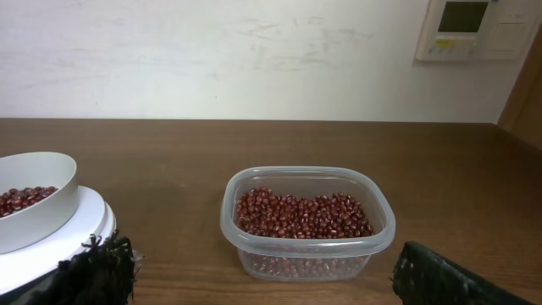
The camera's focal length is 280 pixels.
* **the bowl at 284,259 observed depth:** 24.1 cm
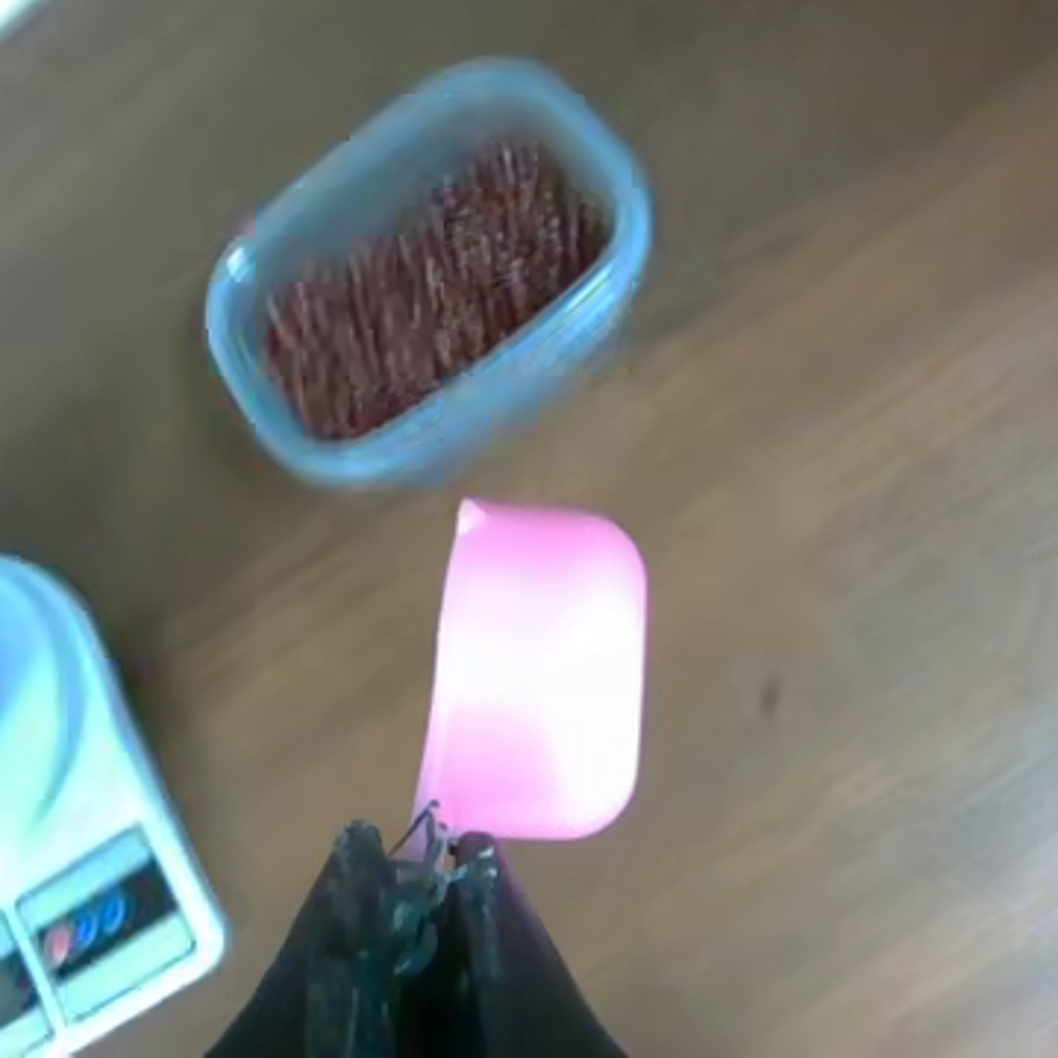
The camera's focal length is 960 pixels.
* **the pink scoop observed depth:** 10.7 cm
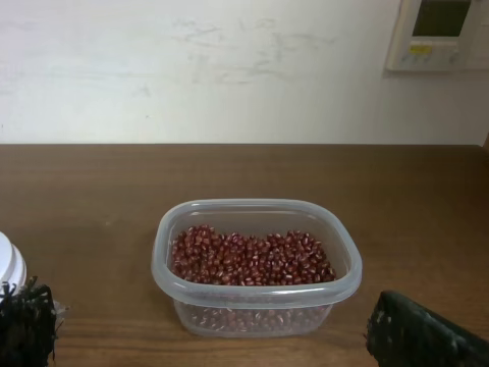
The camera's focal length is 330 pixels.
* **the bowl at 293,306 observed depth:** 22.6 cm
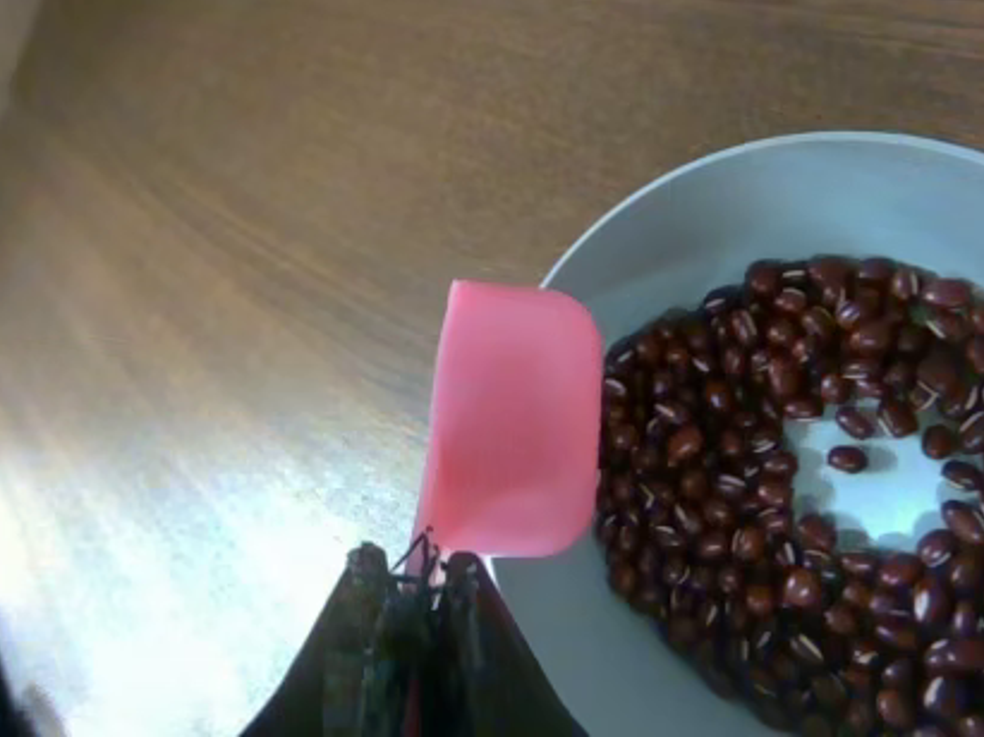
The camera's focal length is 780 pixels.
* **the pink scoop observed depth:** 10.8 cm
